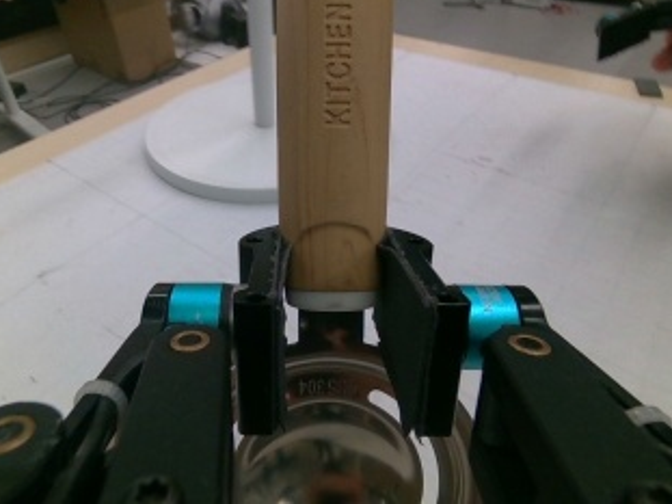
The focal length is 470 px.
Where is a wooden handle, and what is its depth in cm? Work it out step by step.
Position in the image: (333, 18)
Opposite edges: (279, 148), (387, 148)
Size in pixels = 387 - 279 = 108 px
Physical size ≈ 2.2 cm
Depth = focal length · physical size / size in pixels = 470 · 2.2 / 108 = 9.6 cm
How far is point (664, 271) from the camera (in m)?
0.274
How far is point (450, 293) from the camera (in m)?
0.075
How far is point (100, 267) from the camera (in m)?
0.292
